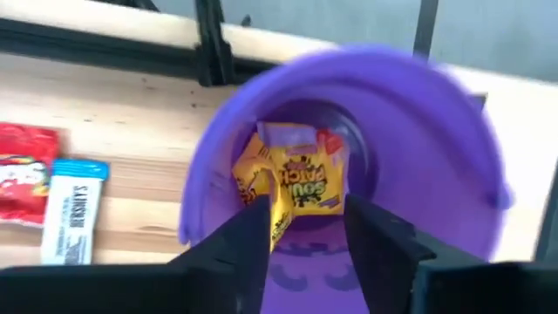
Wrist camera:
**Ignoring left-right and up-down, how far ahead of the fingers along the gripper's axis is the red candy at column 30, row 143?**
Approx. 93 millimeters.

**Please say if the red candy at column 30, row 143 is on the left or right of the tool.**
Going by the photo, left.

